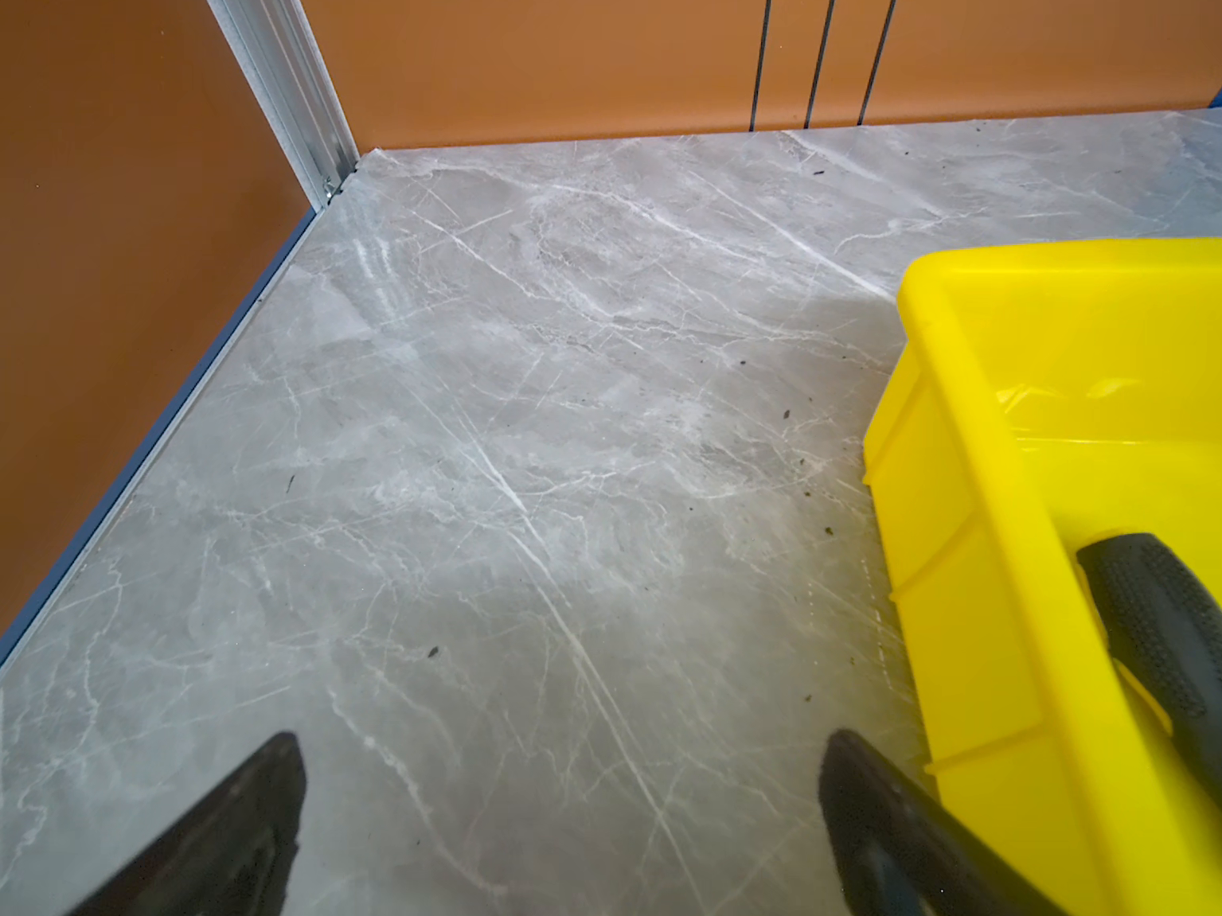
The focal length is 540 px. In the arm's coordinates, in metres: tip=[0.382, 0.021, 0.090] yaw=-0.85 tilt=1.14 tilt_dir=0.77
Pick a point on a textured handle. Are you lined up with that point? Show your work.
Textured handle: pixel (1194, 676)
Where the gripper would land, going straight down: (593, 823)
Gap right in the image ≈ 0.154 m
Gap up in the image ≈ 0.023 m
Image right, in the arm's axes = (cos(yaw), sin(yaw)) = (cos(-0.85), sin(-0.85)) = (0.660, -0.751)
Image up, in the arm's axes = (-sin(yaw), cos(yaw)) = (0.751, 0.660)
Move = gap right · image right + gap up · image up = 0.154 · (0.660, -0.751) + 0.023 · (0.751, 0.660) = (0.119, -0.100) m
Target = tip + move = (0.382, 0.021) + (0.119, -0.100) = (0.501, -0.079) m
Distance to move = √(0.119² + (-0.100)²) = 0.155 m
Lined up (within 0.02 m)? 0.155 ≥ 0.02, so no
